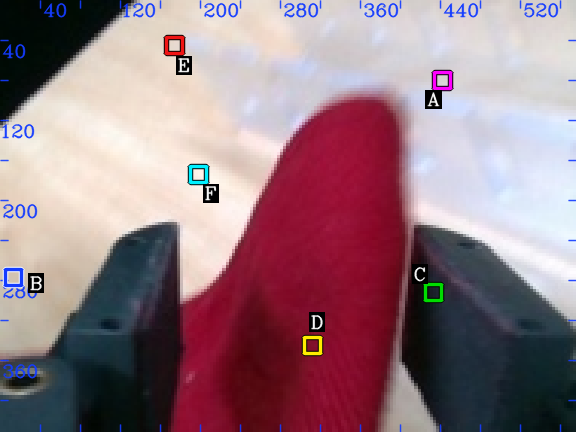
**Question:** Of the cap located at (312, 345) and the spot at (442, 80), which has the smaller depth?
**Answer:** the cap located at (312, 345)

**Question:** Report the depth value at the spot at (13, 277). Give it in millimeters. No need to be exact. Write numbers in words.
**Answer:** three hundred eighty-nine millimetres

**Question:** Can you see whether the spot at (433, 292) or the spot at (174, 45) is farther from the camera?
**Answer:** the spot at (174, 45)

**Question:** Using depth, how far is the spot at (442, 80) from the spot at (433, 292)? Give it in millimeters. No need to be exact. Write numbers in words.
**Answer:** two hundred fifty-five millimetres

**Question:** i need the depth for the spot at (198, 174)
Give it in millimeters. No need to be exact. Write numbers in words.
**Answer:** three hundred seventy-six millimetres

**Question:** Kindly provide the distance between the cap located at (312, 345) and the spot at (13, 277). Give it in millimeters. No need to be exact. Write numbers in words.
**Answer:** three hundred forty-four millimetres

